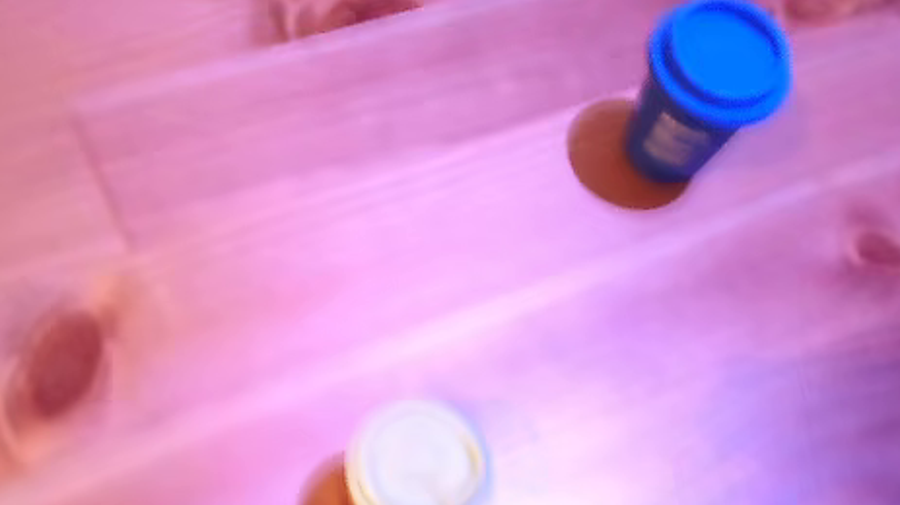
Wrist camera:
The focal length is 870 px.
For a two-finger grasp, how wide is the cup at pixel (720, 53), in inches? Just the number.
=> 1.3
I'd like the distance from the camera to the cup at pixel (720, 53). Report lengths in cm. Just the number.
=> 21.9
